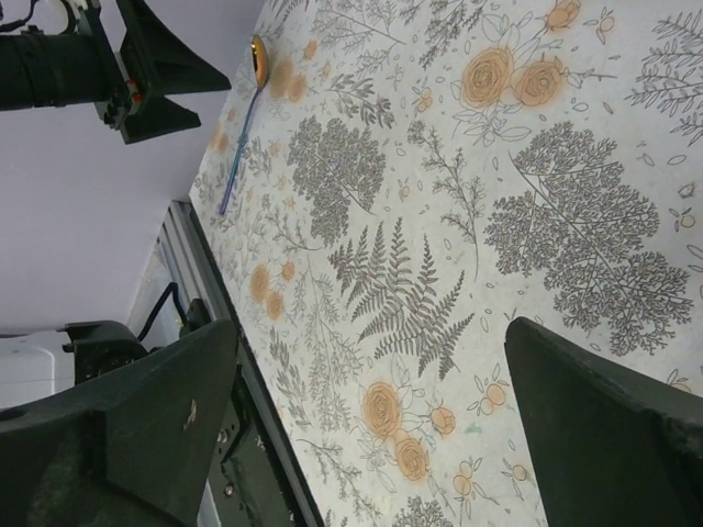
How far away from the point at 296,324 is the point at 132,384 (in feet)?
1.141

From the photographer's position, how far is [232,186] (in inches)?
22.84

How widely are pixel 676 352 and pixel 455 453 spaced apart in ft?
0.459

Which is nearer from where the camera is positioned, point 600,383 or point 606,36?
point 600,383

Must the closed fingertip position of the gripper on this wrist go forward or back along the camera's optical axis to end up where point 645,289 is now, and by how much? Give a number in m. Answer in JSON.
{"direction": "forward", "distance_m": 0.066}

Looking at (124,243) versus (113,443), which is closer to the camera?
(113,443)

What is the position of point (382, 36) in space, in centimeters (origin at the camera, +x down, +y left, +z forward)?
(-18.6, -2.6, 38.9)

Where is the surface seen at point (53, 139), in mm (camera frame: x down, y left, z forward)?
(-157, 379, 620)

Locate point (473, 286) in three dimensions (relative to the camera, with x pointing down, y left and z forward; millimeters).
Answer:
(14, -76, 290)

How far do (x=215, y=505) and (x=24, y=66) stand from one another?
0.448 meters

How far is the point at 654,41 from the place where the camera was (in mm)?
225

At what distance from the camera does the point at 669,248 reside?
0.209 m

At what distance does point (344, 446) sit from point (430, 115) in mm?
257

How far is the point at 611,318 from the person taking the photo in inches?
8.88

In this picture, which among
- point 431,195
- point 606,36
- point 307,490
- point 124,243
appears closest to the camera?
point 606,36

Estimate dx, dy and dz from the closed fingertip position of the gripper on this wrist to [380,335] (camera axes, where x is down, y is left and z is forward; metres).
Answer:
(0.033, -0.016, 0.201)

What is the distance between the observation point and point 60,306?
2.541 feet

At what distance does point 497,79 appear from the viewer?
0.967 feet

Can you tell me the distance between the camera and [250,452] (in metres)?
0.472

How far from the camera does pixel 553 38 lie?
0.268m

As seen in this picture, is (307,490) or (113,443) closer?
(113,443)

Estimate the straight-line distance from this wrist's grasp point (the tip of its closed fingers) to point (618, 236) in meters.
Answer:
0.152

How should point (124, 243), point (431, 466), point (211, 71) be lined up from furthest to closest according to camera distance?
point (124, 243) > point (211, 71) > point (431, 466)

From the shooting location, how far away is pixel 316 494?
0.387m

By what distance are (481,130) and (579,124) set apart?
0.214 ft

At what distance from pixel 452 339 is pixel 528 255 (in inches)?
2.88

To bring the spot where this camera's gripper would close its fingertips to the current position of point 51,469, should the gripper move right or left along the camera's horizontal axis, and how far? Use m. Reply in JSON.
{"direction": "left", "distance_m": 0.048}
